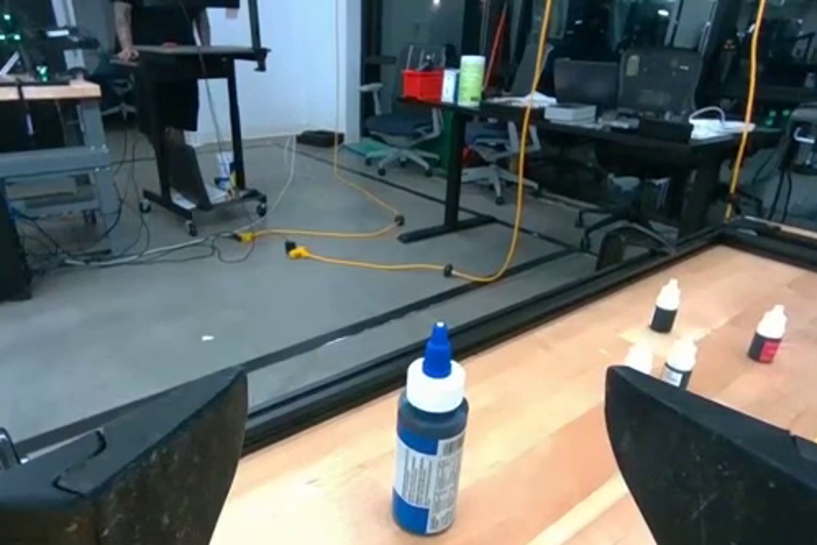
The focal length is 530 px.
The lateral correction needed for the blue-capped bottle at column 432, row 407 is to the right.
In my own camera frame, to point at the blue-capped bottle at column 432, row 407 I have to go down.
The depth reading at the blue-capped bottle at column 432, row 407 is 24 centimetres.
